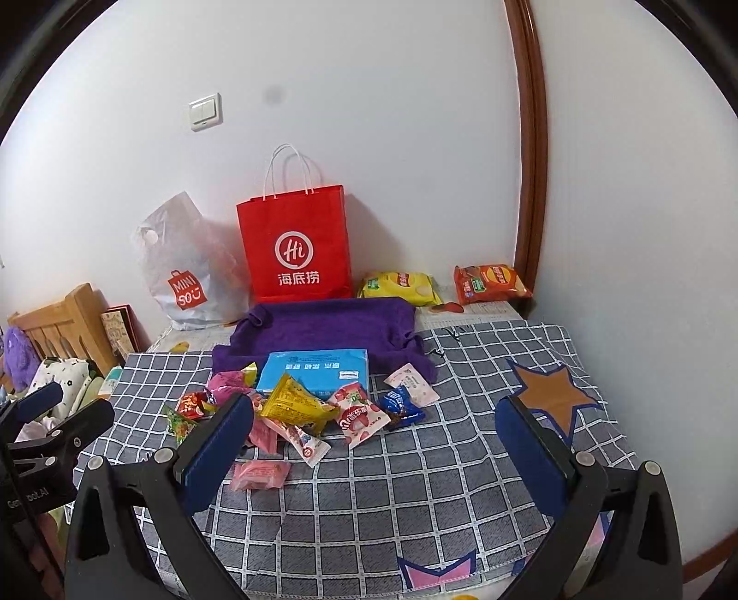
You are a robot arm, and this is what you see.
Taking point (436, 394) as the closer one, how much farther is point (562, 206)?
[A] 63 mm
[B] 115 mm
[B] 115 mm
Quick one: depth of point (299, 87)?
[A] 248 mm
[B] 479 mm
[B] 479 mm
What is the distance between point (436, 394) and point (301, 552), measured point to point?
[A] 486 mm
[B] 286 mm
[B] 286 mm
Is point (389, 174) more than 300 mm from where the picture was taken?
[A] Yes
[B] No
[A] Yes
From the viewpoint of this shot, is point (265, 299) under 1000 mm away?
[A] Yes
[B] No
[A] Yes
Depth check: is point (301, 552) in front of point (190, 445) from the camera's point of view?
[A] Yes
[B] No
[B] No
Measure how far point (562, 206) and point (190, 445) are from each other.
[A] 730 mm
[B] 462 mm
[A] 730 mm
